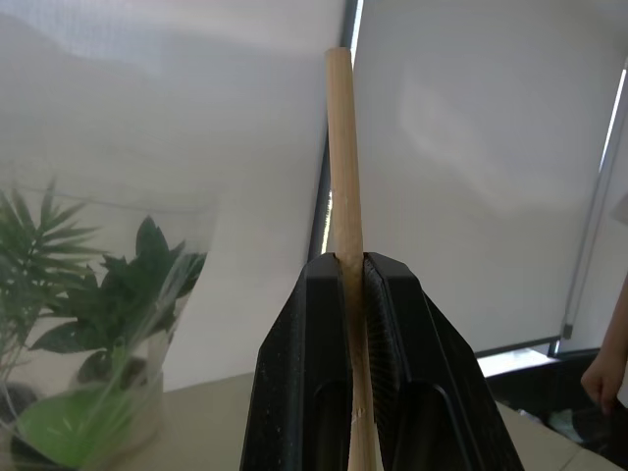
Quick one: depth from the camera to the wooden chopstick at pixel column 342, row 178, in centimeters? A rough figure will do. 10 cm.
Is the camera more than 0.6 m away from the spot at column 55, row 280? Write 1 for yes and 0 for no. 0
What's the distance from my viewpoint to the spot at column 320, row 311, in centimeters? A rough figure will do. 7 cm.
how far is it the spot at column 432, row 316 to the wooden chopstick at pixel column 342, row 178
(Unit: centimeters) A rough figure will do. 4 cm.
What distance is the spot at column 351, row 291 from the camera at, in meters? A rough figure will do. 0.09 m.
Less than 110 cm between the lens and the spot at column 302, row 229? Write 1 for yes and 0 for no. 1
